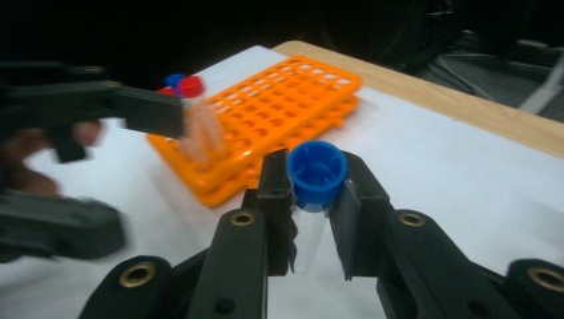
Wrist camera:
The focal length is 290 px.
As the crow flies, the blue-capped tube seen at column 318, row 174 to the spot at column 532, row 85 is 1.830 m.
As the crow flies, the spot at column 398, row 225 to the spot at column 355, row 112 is 0.335 m.
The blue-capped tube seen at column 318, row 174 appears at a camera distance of 0.092 m.
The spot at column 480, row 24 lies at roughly 1.559 m from the camera.
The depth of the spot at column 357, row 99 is 0.372 m.
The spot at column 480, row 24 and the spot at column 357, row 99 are 1.676 m apart.
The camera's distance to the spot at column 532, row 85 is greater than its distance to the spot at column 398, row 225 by 1.339 m.
